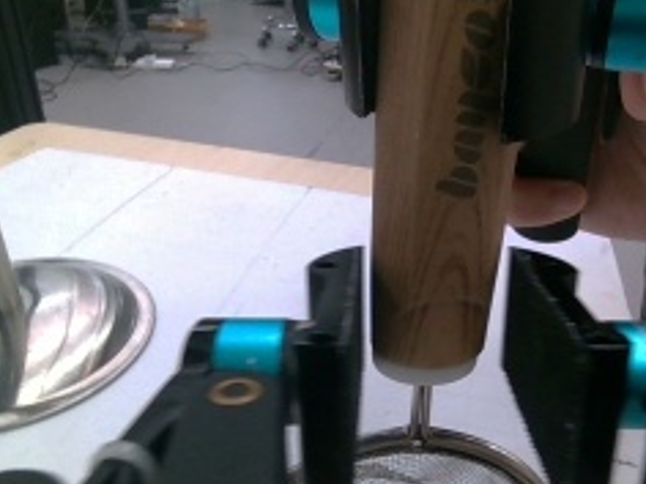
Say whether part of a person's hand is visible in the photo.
Yes, part of a hand is visible at the right.
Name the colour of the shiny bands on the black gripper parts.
Teal blue
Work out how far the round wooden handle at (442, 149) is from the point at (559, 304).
It comes to 26 mm.
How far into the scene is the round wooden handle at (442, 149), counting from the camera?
It's about 79 mm away.
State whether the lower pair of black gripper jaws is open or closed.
Open
